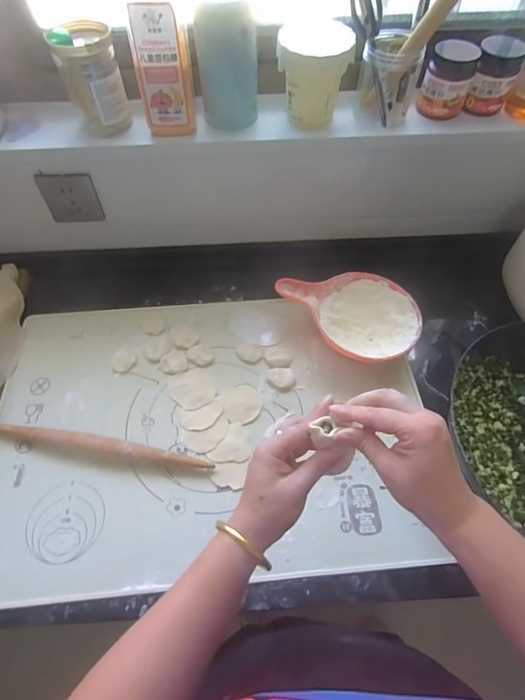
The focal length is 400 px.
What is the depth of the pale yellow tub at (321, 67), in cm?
59.6
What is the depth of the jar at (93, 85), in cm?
57.8
